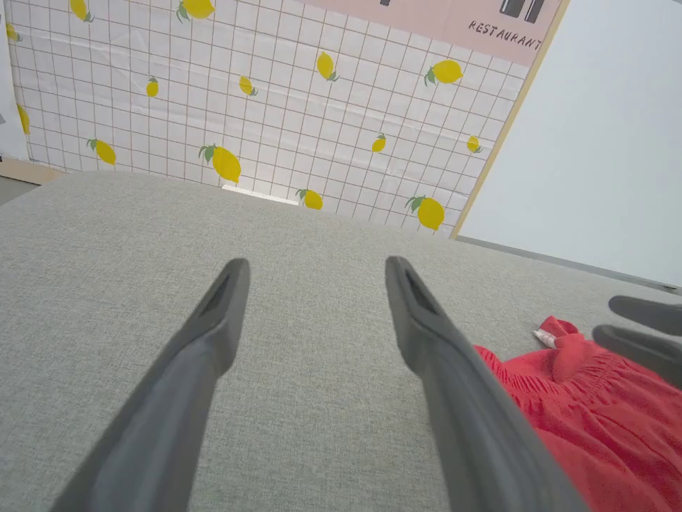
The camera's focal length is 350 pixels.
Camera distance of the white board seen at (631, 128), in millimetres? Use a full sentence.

From where the picture was taken, the white board seen at (631, 128) is about 1073mm away.

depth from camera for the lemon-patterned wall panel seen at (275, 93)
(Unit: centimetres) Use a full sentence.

The range from the camera to the lemon-patterned wall panel seen at (275, 93) is 85.8cm.

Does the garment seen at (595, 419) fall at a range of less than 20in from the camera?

yes

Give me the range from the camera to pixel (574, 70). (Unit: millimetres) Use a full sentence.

Pixel (574, 70) has a depth from the camera of 980mm.

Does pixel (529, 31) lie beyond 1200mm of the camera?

no

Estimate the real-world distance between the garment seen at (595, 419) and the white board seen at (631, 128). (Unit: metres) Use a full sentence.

The 3D distance between the garment seen at (595, 419) and the white board seen at (631, 128) comes to 1.155m.

